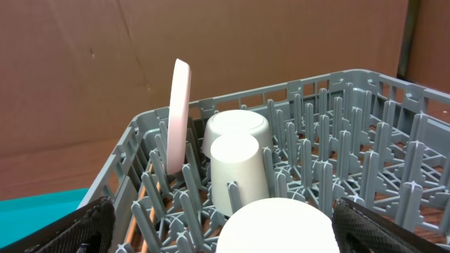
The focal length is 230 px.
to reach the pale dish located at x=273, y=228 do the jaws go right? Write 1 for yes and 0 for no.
1

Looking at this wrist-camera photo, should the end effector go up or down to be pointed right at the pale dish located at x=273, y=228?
down

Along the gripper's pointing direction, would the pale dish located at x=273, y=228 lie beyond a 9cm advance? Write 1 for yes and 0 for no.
0

